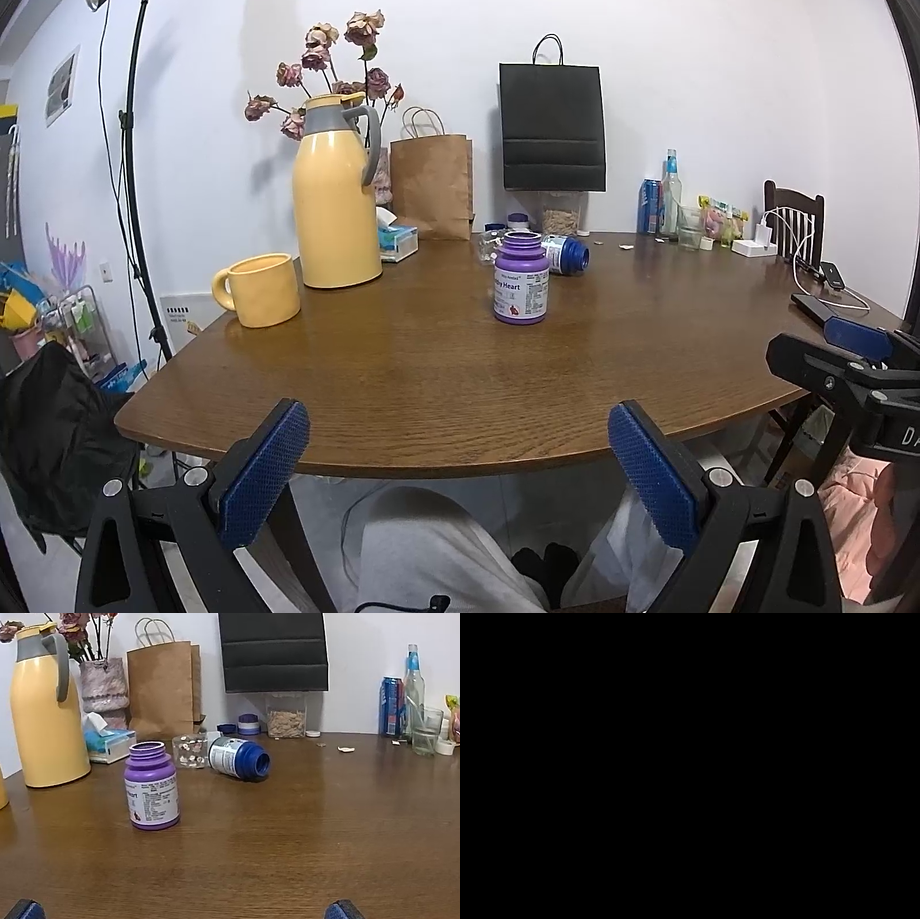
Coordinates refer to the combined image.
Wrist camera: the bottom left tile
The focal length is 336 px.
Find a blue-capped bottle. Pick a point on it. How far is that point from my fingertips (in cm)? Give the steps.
Where the fingertips would meet: at (188, 894), depth ≈ 12.9 cm
Blue-capped bottle: at (238, 757), depth ≈ 51.0 cm
Ahead = object depth - fingertip depth = 51.0 - 12.9 = 38.1 cm
Right of the fingertips ≈ 8.0 cm
Down from the fingertips ≈ -10.6 cm
Total distance = sqrt(ahead^2 + right^2 + down^2) = sqrt(38.1^2 + 8.0^2 + (-10.6)^2) = 40.3 cm
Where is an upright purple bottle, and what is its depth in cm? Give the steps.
Position in the image: (152, 786)
Edges: (146, 742), (156, 830)
Apparent span = sqrt((156 - 146)^2 + (830 - 742)^2) = 89 px
Actual span ≈ 10.5 cm
Depth = focal length * actual span / apparent span = 336 * 10.5 / 89 = 39.6 cm
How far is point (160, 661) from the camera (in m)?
0.814
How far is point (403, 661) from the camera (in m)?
0.715
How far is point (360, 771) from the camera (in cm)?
53.6
